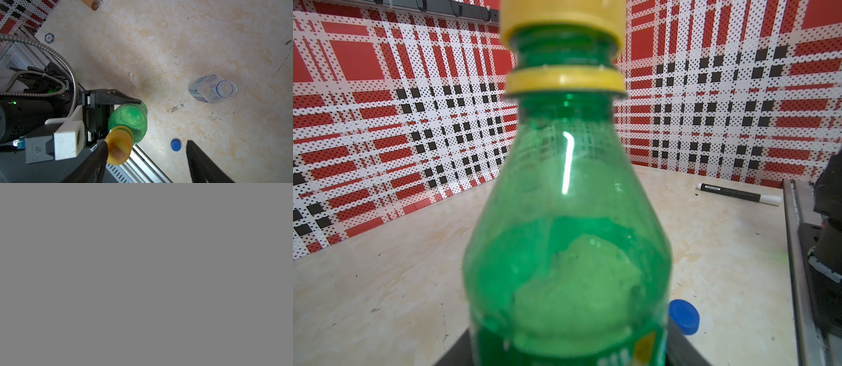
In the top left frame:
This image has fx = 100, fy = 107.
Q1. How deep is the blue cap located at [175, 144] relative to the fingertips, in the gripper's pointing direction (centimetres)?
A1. 16.2 cm

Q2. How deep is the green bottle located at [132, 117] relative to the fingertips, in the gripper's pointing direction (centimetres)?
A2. 5.8 cm

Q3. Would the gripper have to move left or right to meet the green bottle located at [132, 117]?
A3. left

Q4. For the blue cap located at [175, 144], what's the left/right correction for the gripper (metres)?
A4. right 0.090 m

